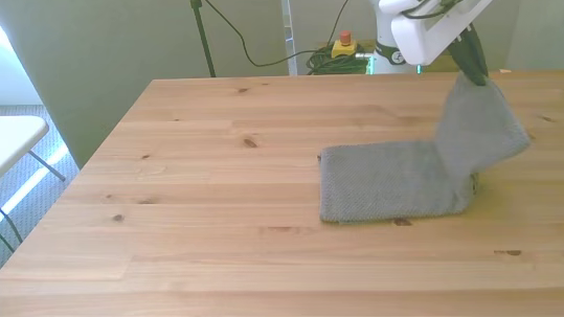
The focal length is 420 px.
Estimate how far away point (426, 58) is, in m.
0.559
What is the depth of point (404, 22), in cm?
55.0
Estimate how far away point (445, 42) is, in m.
0.580
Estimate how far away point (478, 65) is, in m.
0.631
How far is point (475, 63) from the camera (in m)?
0.627
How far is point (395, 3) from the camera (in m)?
0.546
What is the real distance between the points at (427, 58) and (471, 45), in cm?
10.3
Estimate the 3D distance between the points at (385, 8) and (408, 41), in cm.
5.5
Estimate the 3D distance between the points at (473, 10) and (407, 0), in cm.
13.9
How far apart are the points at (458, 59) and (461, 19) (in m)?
0.062
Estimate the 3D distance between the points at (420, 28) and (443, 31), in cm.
4.8
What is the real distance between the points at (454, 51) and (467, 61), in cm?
2.3
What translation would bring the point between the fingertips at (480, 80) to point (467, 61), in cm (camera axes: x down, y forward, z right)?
-2.6, -3.1, -3.1
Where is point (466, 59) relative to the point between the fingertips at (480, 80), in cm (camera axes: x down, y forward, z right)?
-2.9, -3.4, -3.4
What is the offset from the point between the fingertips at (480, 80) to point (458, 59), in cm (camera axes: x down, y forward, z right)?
-3.0, -2.4, -4.2
